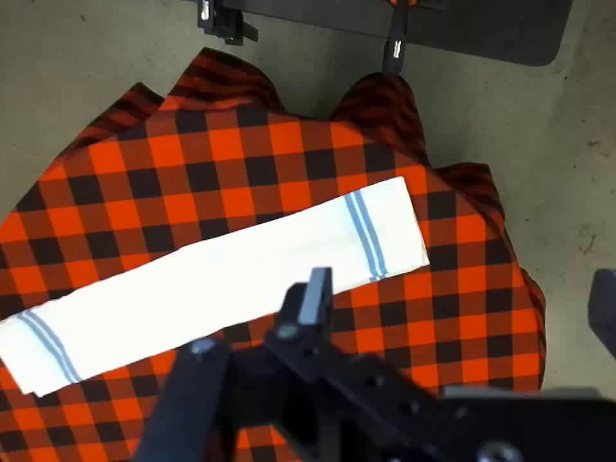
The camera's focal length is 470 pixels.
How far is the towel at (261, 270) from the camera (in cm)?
72.8
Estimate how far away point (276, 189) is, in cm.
66.0
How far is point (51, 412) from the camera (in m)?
0.772
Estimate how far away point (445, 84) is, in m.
1.281
